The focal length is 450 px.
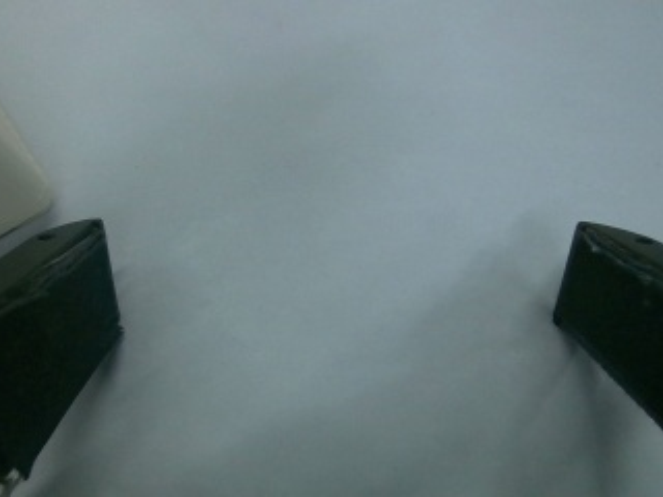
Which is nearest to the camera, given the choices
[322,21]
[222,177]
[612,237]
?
[612,237]

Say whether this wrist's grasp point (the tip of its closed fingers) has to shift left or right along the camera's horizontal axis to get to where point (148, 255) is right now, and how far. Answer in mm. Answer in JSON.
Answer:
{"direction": "left", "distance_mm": 45}

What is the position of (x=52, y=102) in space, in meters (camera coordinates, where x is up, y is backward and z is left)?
(0.038, -0.111, 0.072)

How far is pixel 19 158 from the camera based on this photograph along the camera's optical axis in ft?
0.29

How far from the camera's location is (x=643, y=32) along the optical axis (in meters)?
0.14

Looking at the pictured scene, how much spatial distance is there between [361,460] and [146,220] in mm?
69

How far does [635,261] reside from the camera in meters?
0.07

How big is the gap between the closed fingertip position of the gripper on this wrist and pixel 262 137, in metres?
0.04

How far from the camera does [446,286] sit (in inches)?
4.01

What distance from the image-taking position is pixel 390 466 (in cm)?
8.5

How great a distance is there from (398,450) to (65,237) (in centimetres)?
7.2

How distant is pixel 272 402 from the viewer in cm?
8.8

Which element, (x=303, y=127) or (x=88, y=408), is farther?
(x=303, y=127)

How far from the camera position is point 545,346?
3.87 inches

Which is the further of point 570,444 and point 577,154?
point 577,154

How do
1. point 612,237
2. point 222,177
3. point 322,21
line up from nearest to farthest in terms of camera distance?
point 612,237 → point 222,177 → point 322,21

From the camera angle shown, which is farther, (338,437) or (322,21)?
(322,21)

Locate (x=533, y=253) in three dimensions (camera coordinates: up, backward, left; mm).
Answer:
(-1, -108, -47)

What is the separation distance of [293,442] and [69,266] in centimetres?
5.1

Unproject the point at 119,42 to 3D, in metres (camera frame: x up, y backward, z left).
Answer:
(0.058, -0.122, 0.060)

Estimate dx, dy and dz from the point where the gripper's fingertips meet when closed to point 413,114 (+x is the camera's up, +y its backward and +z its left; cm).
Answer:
(4.2, -0.8, -1.8)

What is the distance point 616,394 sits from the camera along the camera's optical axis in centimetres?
9.6

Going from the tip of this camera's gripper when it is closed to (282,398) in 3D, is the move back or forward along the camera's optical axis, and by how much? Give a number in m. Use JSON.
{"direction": "back", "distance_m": 0.025}

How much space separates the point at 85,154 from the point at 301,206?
0.06 metres

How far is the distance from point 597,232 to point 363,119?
0.06 m

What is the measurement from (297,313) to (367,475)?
3.4 cm

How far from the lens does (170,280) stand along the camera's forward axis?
0.313 feet
